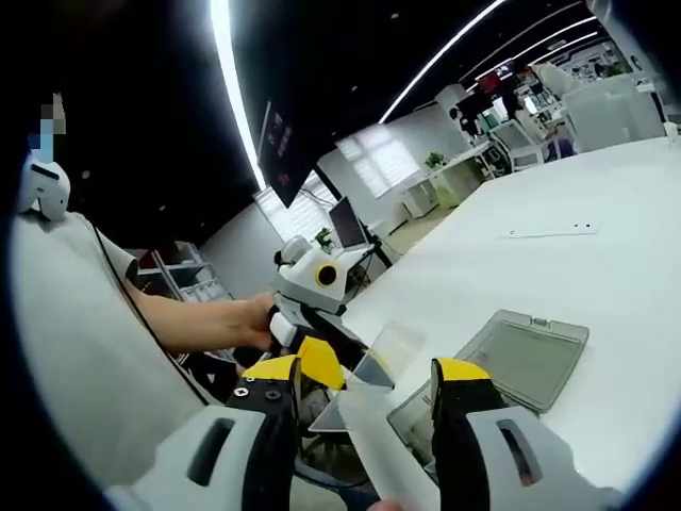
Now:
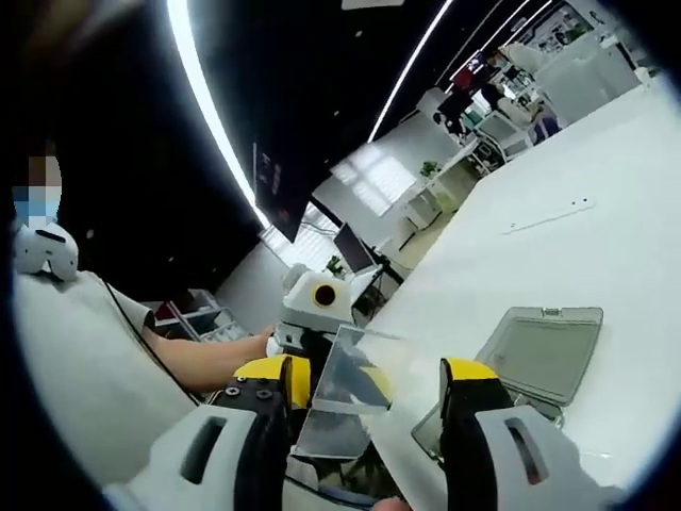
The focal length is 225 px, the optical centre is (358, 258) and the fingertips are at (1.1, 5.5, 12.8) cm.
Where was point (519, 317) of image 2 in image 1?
[507, 321]
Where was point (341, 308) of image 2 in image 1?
[337, 288]
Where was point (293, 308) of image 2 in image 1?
[294, 282]
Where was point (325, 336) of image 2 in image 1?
[318, 314]
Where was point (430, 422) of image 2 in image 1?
[407, 408]
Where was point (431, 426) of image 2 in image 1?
[407, 413]
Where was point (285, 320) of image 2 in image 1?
[284, 294]
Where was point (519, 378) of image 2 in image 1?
[502, 380]
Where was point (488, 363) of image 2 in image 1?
[475, 361]
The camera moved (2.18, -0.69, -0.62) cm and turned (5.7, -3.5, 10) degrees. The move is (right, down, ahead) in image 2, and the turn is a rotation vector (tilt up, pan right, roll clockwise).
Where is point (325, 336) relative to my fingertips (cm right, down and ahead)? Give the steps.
Same point in image 1: (318, 314)
Lens distortion: too large to triangulate
Estimated depth ≈ 23.1 cm
Right of the camera ≈ -3.6 cm
Down from the camera ≈ 8.5 cm
Offset = (right, down, depth) - fingertips = (-3.6, 8.5, 23.1) - (1.1, 5.5, 12.8) = (-4.7, 3.0, 10.3) cm
Between the fingers? no
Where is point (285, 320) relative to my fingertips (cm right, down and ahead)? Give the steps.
Same point in image 1: (284, 294)
Lens distortion: too large to triangulate
Estimated depth ≈ 22.3 cm
Right of the camera ≈ -7.7 cm
Down from the camera ≈ 6.6 cm
Offset = (right, down, depth) - fingertips = (-7.7, 6.6, 22.3) - (1.1, 5.5, 12.8) = (-8.8, 1.1, 9.5) cm
Between the fingers? no
